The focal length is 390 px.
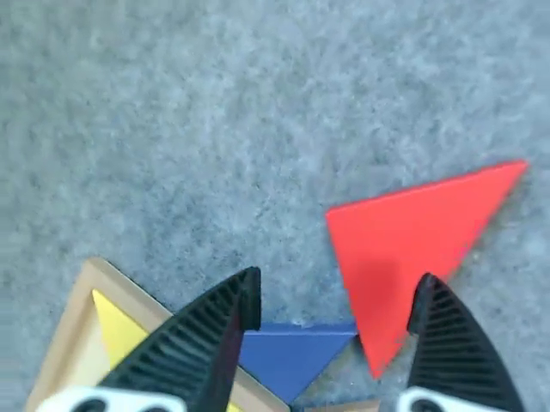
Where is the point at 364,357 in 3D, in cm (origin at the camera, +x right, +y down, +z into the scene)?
(3.2, 6.2, 15.9)

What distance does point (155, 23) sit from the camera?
169mm

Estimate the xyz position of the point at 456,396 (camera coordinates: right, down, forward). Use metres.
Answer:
(0.034, 0.038, 0.077)

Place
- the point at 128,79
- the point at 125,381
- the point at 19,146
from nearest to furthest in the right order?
the point at 125,381
the point at 128,79
the point at 19,146

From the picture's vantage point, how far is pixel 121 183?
0.616 ft

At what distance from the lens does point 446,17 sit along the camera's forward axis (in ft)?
0.426

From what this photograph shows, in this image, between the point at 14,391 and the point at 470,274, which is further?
the point at 14,391

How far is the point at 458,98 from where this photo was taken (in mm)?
132

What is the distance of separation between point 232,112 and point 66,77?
0.305ft

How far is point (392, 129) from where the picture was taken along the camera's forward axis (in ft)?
0.463

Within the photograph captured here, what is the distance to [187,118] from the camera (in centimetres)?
17.0

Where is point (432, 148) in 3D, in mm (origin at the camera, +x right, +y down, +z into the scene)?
(52, -21, 137)

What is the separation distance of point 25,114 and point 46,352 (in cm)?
13.4

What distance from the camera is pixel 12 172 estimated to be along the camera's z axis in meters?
0.213

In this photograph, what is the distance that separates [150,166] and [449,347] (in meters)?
0.145

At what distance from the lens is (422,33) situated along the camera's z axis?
0.133 metres

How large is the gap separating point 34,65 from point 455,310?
220 millimetres

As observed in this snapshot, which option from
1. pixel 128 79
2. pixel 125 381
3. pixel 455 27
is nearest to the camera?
pixel 125 381

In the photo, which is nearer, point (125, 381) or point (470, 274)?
point (125, 381)

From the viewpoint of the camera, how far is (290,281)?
0.165 meters

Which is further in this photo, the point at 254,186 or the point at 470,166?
the point at 254,186

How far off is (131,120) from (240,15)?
0.229 ft
